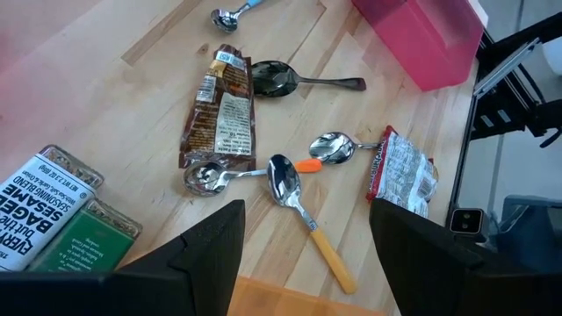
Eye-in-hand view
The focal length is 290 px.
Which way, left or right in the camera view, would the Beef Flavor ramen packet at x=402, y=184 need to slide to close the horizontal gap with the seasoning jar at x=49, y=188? left
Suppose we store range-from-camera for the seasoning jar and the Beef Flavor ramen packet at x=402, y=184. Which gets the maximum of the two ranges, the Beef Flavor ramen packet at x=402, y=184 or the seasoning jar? the Beef Flavor ramen packet
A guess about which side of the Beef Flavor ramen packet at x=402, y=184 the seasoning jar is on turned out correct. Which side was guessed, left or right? left
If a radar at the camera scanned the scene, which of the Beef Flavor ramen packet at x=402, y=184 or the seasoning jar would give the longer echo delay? the Beef Flavor ramen packet
